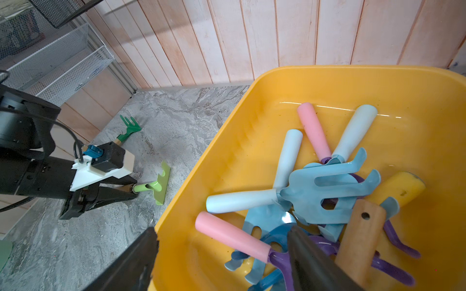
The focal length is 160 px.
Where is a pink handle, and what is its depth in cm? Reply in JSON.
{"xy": [211, 225], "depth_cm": 21.4}
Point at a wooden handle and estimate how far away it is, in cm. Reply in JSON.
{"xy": [355, 256], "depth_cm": 14.3}
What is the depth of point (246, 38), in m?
0.402
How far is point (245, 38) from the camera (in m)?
0.402
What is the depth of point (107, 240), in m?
0.305
